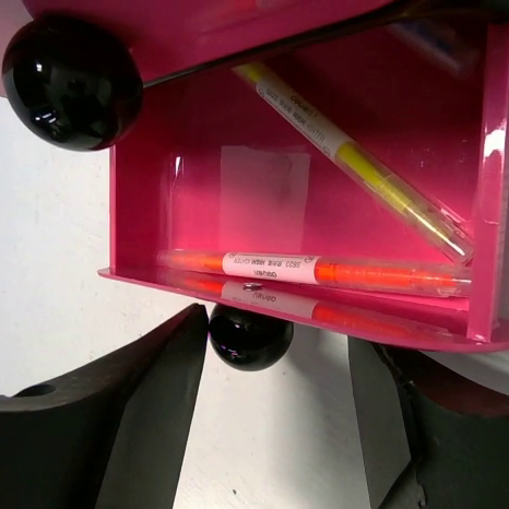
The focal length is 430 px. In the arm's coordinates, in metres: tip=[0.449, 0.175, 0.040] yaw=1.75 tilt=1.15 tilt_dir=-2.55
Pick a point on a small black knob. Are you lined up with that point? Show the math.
Small black knob: pixel (249, 336)
Going straight down, the gripper lands at: (277, 316)
Gap right in the image ≈ -0.004 m
Gap up in the image ≈ -0.006 m
Image right, in the arm's axes = (cos(yaw), sin(yaw)) = (cos(1.75), sin(1.75)) = (-0.178, 0.984)
Image up, in the arm's axes = (-sin(yaw), cos(yaw)) = (-0.984, -0.178)
Move = gap right · image right + gap up · image up = -0.004 · (-0.178, 0.984) + (-0.006) · (-0.984, -0.178) = (0.007, -0.003) m
New position = tip + move = (0.449, 0.175) + (0.007, -0.003) = (0.456, 0.172) m
Distance to move = √(0.007² + (-0.003)²) = 0.008 m
Lined up (within 0.02 m)? 0.008 < 0.02, so yes
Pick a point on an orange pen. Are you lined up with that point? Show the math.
Orange pen: pixel (316, 271)
Going straight down, the gripper lands at: (277, 316)
Gap right in the image ≈ 0.014 m
Gap up in the image ≈ 0.016 m
Image right, in the arm's axes = (cos(yaw), sin(yaw)) = (cos(1.75), sin(1.75)) = (-0.178, 0.984)
Image up, in the arm's axes = (-sin(yaw), cos(yaw)) = (-0.984, -0.178)
Move = gap right · image right + gap up · image up = 0.014 · (-0.178, 0.984) + 0.016 · (-0.984, -0.178) = (-0.018, 0.011) m
New position = tip + move = (0.449, 0.175) + (-0.018, 0.011) = (0.431, 0.186) m
Distance to move = √((-0.018)² + 0.011²) = 0.021 m
Lined up (within 0.02 m)? 0.021 ≥ 0.02, so no
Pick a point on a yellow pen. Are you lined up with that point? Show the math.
Yellow pen: pixel (371, 180)
Going straight down, the gripper lands at: (277, 316)
Gap right in the image ≈ 0.035 m
Gap up in the image ≈ 0.043 m
Image right, in the arm's axes = (cos(yaw), sin(yaw)) = (cos(1.75), sin(1.75)) = (-0.178, 0.984)
Image up, in the arm's axes = (-sin(yaw), cos(yaw)) = (-0.984, -0.178)
Move = gap right · image right + gap up · image up = 0.035 · (-0.178, 0.984) + 0.043 · (-0.984, -0.178) = (-0.049, 0.027) m
New position = tip + move = (0.449, 0.175) + (-0.049, 0.027) = (0.400, 0.202) m
Distance to move = √((-0.049)² + 0.027²) = 0.056 m
Lined up (within 0.02 m)? 0.056 ≥ 0.02, so no
